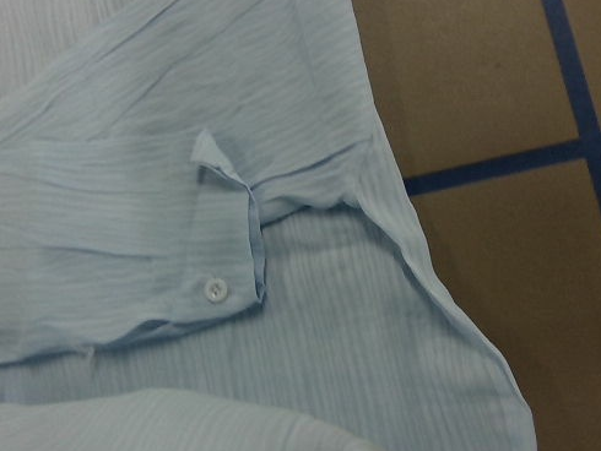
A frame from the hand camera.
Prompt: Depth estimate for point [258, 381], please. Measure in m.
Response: About 0.304 meters

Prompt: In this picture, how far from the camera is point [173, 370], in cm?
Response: About 31.5 centimeters

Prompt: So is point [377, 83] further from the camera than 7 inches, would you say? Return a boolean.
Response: True

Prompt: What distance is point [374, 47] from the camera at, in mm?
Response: About 308 millimeters

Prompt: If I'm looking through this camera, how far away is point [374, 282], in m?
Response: About 0.293 meters

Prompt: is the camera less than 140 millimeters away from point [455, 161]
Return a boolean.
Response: False

